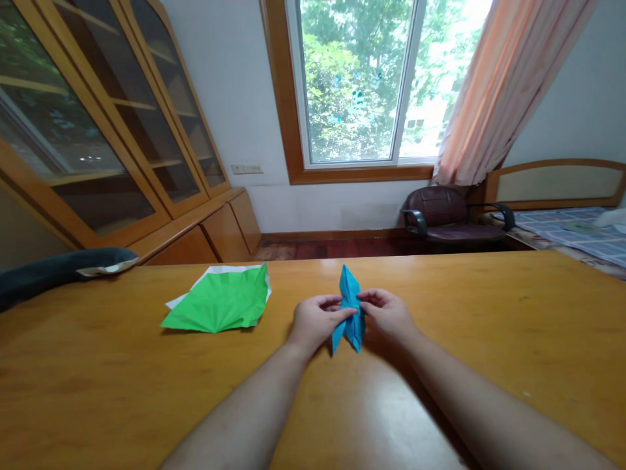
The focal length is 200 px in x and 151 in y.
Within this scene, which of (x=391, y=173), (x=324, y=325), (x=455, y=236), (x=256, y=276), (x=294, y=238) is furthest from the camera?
(x=294, y=238)

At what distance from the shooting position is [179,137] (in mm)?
1109

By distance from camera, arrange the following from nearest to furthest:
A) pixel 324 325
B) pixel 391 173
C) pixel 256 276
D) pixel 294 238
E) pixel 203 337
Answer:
pixel 324 325 → pixel 203 337 → pixel 256 276 → pixel 391 173 → pixel 294 238

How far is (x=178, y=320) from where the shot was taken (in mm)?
413

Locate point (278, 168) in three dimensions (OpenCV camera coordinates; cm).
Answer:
(-27.6, -70.8, 165.1)

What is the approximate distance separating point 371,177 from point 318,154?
395.9 centimetres

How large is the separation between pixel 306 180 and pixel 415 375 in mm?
1682

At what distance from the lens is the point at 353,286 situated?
38.7 centimetres

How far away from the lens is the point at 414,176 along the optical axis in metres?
1.67

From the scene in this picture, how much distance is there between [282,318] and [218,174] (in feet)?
5.44

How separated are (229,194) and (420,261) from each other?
4.669ft

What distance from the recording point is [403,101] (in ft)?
4.42

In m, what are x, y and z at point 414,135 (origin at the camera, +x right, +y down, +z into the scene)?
(3.823, -4.981, 7.521)

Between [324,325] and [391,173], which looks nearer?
[324,325]

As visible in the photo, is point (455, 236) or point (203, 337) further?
point (455, 236)

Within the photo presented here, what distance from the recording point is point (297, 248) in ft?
6.21

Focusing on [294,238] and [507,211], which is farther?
[294,238]

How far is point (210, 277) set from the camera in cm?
57.2

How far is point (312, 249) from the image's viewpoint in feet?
6.20

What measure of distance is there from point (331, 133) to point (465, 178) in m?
4.07

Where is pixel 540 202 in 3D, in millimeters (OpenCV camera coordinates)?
(1911, -360, 1641)

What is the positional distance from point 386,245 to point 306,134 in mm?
1349

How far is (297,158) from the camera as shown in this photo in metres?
1.56
